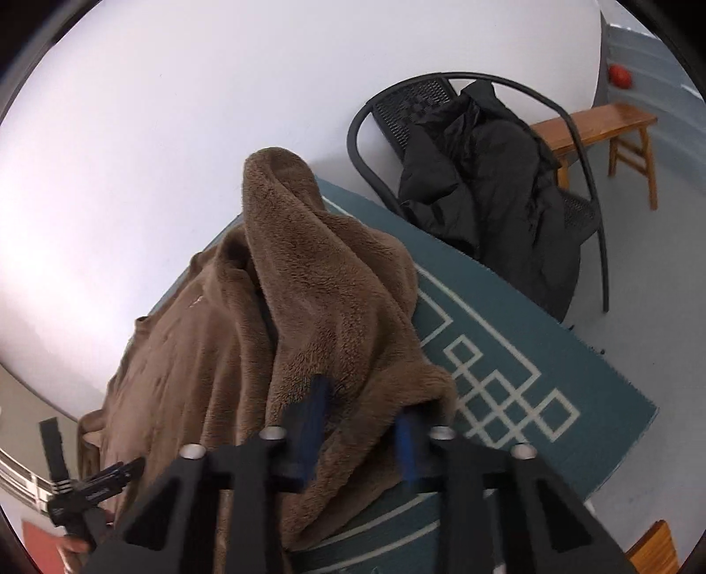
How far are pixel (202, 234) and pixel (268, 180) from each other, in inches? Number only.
26.7

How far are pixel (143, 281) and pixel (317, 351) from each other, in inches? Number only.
31.6

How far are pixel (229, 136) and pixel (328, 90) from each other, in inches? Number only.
10.8

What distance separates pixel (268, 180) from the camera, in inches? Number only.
4.3

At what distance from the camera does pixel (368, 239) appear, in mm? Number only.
137

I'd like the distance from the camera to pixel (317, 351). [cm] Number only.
11.9

